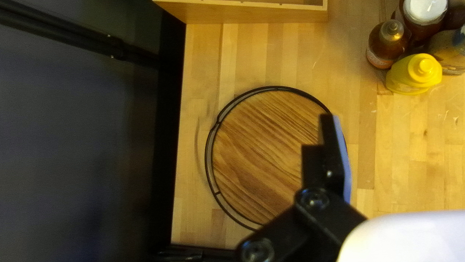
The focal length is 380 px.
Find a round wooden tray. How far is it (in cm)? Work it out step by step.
Location: (267, 124)
Edges: (231, 217), (285, 86)
Span in pixels = √((285 - 231)² + (217 - 86)²) = 142 px
Actual span ≈ 24.2 cm
Depth = focal length × actual span / span in pixels = 380 × 24.2 / 142 = 64.8 cm
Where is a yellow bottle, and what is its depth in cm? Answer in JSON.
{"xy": [414, 73], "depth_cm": 51.7}
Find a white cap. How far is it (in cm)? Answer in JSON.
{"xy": [424, 6], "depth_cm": 51.1}
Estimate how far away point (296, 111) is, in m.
0.649
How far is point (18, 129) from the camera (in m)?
0.551
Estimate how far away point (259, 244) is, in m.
0.096
